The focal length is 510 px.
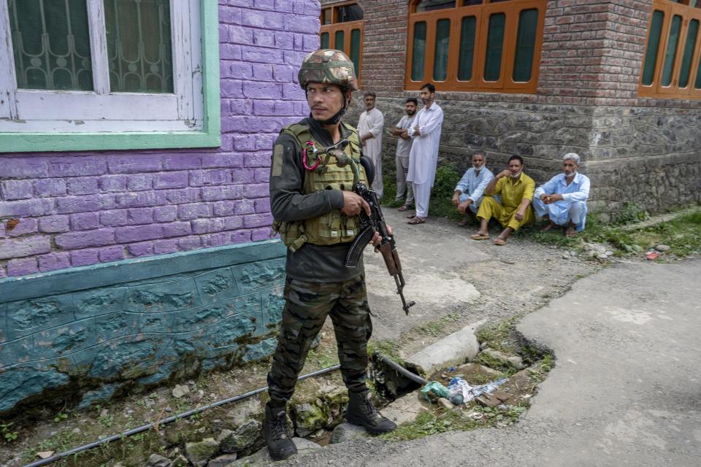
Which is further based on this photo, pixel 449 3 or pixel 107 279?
pixel 449 3

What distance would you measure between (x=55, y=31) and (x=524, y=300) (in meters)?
4.13

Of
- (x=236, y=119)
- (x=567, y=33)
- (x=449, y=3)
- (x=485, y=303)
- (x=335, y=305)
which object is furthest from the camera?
(x=449, y=3)

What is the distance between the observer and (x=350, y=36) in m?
10.1

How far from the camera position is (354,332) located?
8.97 ft

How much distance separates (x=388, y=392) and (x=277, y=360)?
1198mm

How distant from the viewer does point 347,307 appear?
2688 mm

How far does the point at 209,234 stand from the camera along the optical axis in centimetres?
329

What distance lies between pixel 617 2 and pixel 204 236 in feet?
19.4

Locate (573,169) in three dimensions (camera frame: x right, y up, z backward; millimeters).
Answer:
(2787, 798, -6375)

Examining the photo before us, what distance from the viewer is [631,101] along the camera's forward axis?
275 inches

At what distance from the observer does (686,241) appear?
6613mm

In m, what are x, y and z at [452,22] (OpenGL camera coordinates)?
(1.62, 3.36, -8.13)

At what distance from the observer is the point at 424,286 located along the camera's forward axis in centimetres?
500

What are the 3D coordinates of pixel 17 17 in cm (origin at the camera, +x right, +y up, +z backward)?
(-174, 113, -267)

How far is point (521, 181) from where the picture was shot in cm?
669

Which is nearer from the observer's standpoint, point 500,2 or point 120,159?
point 120,159

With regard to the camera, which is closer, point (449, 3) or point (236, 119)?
point (236, 119)

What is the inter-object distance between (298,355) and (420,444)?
2.58ft

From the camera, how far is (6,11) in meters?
2.62

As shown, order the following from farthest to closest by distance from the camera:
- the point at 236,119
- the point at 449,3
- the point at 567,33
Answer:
the point at 449,3 → the point at 567,33 → the point at 236,119

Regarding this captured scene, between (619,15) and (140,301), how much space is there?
255 inches

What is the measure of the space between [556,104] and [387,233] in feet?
16.8
